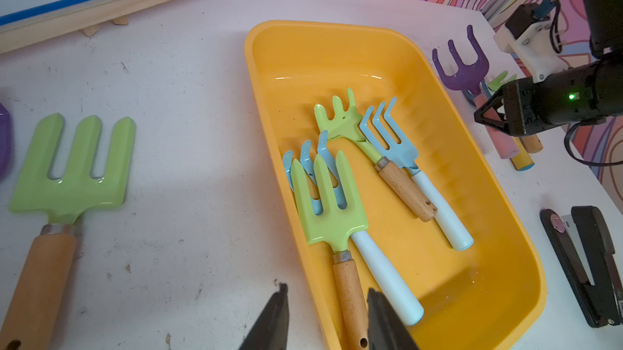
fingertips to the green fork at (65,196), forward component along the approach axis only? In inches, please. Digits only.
4.1
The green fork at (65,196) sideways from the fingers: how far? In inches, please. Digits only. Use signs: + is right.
-8.3
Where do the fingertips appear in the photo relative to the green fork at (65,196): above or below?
below
